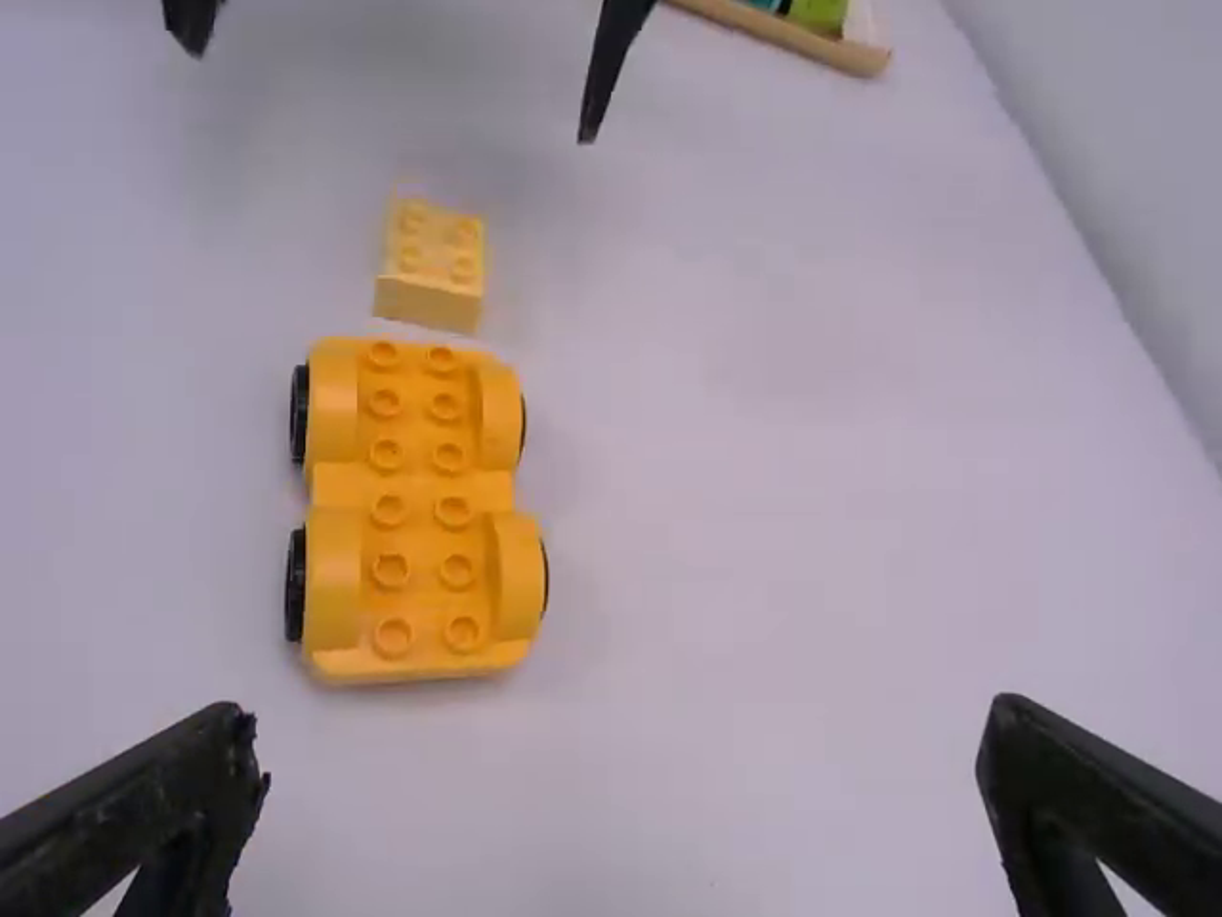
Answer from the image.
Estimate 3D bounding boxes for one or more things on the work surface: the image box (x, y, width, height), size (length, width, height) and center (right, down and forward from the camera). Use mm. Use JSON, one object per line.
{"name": "yellow toy block", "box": [284, 476, 264, 206], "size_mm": [58, 47, 34], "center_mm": [-50, 32, 187]}
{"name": "yellow toy car base", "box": [284, 338, 266, 344], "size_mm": [92, 58, 34], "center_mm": [-53, 13, 198]}
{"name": "yellow toy block", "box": [290, 338, 235, 143], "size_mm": [58, 42, 33], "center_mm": [-58, -10, 210]}
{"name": "yellow toy block", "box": [374, 199, 111, 135], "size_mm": [37, 33, 23], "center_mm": [-59, -62, 248]}

